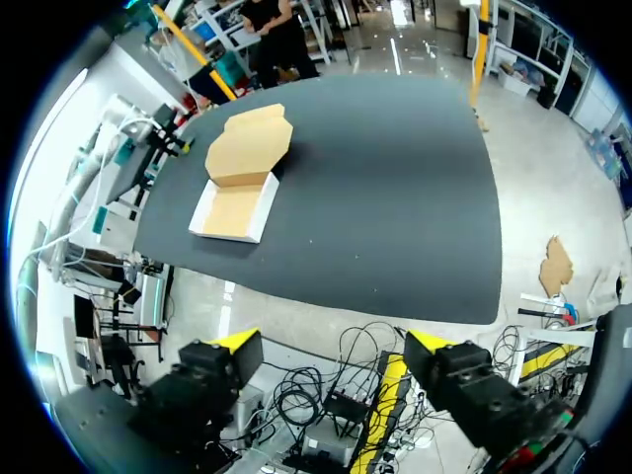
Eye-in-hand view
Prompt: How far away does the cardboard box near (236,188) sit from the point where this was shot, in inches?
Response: Around 17.7 in.

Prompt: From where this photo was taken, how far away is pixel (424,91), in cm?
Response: Around 40.3 cm.

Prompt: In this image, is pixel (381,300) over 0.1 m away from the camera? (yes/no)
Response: Yes.

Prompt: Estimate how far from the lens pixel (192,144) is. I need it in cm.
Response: Around 61.5 cm.

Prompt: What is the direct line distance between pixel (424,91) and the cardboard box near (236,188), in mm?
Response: Around 577 mm.

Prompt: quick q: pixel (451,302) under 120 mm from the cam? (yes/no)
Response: No.

